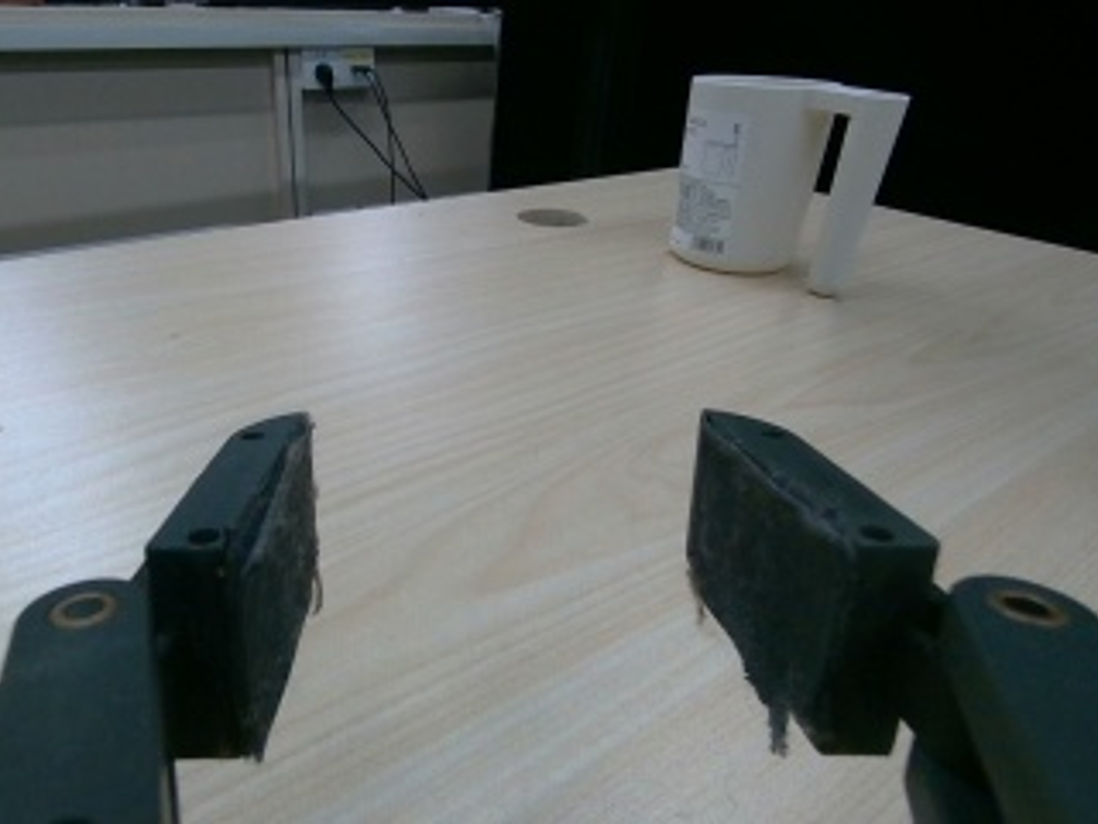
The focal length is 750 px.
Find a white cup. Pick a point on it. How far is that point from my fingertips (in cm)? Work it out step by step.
Where the fingertips would meet: at (510, 461), depth ≈ 11.4 cm
White cup: at (756, 132), depth ≈ 37.4 cm
Ahead = object depth − fingertip depth = 37.4 − 11.4 = 26.0 cm
Right of the fingertips ≈ 14.7 cm
Down from the fingertips ≈ -14.9 cm
Straight-line distance = √(ahead² + right² + down²) = √(26.0² + 14.7² + (-14.9)²) = 33.4 cm
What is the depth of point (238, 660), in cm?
7.1
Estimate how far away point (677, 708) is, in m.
0.16
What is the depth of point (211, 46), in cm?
140.9
